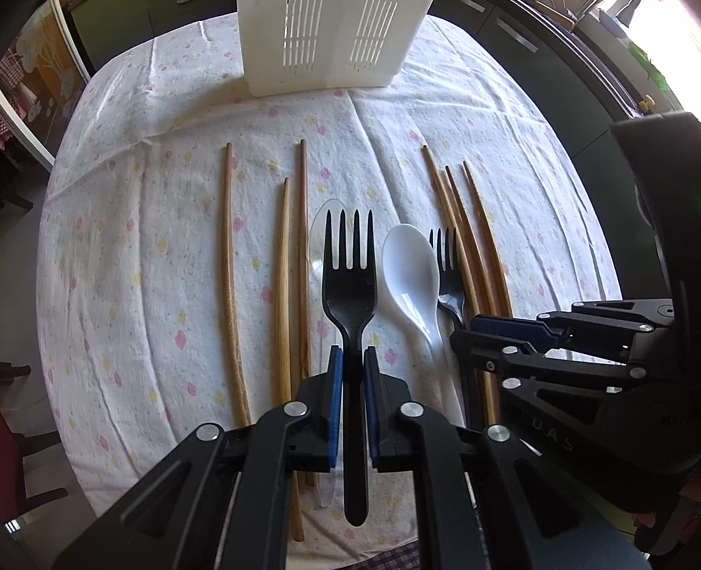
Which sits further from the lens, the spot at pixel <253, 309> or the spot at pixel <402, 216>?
The spot at pixel <402, 216>
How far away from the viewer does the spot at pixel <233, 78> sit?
Around 0.189 m
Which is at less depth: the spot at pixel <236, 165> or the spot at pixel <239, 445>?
The spot at pixel <239, 445>
